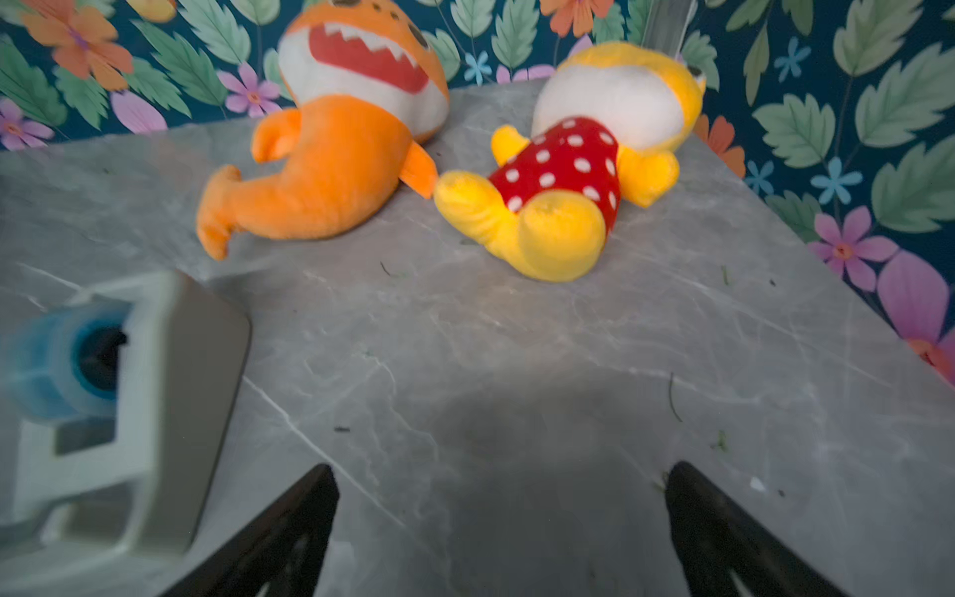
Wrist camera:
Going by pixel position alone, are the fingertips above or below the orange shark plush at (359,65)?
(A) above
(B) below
B
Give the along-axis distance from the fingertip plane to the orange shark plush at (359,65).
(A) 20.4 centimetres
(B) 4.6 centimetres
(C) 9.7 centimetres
A
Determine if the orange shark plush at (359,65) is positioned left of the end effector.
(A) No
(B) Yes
B
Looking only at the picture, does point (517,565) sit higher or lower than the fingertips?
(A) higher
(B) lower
B
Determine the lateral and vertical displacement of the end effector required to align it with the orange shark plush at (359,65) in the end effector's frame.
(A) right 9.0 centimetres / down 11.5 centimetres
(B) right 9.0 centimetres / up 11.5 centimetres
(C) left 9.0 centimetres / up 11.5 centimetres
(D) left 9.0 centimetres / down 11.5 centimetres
C
